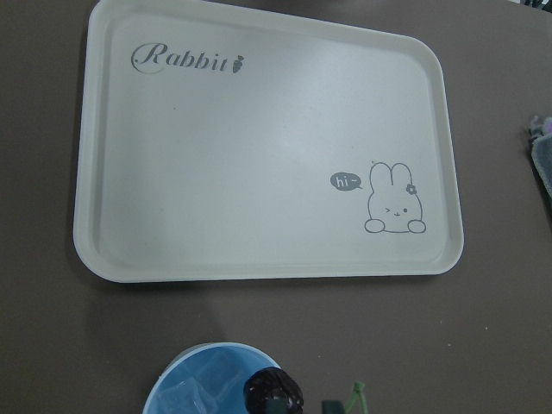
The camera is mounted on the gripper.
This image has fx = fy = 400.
Estimate depth: the spot at pixel (289, 72). Roughly is fine. Answer in a sentence.
Answer: The spot at pixel (289, 72) sits 34 cm from the camera.
Compare the depth of the spot at pixel (479, 216) and the spot at pixel (112, 362); which is closer to the camera? Answer in a sentence.
Answer: Of the spot at pixel (479, 216) and the spot at pixel (112, 362), the lower depth value goes to the spot at pixel (112, 362).
Need the farther of the spot at pixel (464, 95) and the spot at pixel (255, 147) from the camera. Answer in a sentence.
Answer: Of the two, the spot at pixel (464, 95) and the spot at pixel (255, 147), the farther is the spot at pixel (464, 95).
Estimate the distance from the camera to the spot at pixel (404, 141). Roughly is fine. Answer in a sentence.
Answer: The depth of the spot at pixel (404, 141) is 36 cm.
